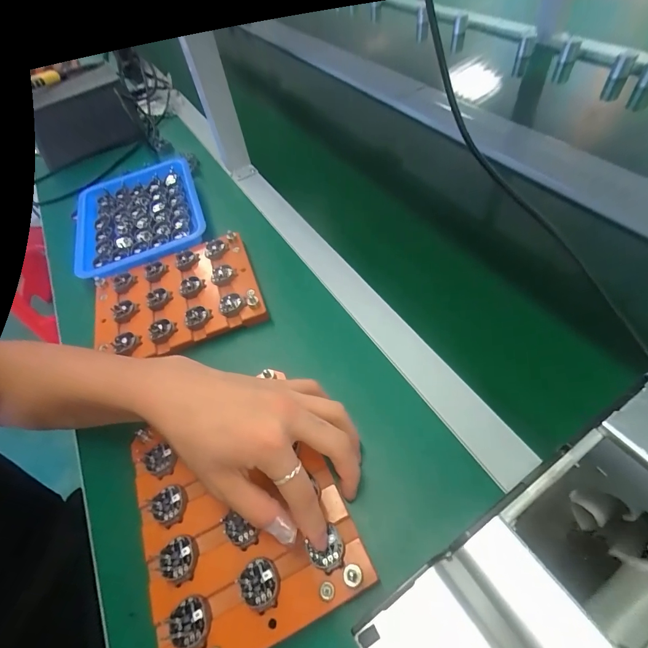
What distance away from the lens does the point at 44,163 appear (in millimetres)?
687

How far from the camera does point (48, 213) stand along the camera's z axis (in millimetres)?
627

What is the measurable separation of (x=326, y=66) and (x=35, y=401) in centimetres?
85.5

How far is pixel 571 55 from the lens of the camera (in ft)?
2.248

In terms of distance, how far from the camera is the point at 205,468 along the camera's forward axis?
0.776ft

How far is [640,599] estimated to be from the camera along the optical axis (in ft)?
0.489

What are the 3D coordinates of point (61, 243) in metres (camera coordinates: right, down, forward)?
(-0.462, -0.141, 0.639)

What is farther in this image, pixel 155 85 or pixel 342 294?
pixel 155 85

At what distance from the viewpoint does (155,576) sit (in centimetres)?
26.1

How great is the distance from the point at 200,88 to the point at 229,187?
0.137 meters

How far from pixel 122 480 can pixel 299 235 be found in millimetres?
363

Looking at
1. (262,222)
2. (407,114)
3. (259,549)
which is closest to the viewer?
(259,549)

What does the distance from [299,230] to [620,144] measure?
0.655m

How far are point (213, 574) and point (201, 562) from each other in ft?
0.038

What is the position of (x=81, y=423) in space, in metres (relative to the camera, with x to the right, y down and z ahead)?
(-0.206, 0.084, 0.308)

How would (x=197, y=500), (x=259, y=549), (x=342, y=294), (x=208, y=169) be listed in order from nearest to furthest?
1. (x=259, y=549)
2. (x=197, y=500)
3. (x=342, y=294)
4. (x=208, y=169)

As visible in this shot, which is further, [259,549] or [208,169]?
[208,169]

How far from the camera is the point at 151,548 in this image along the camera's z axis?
0.903 ft

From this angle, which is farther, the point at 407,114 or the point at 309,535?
the point at 407,114

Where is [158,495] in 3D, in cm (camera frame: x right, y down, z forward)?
(-13.3, 13.8, 29.2)

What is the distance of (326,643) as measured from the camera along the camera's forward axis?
0.237 meters

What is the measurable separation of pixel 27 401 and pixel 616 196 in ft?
2.204

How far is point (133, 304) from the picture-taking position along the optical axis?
42.5cm
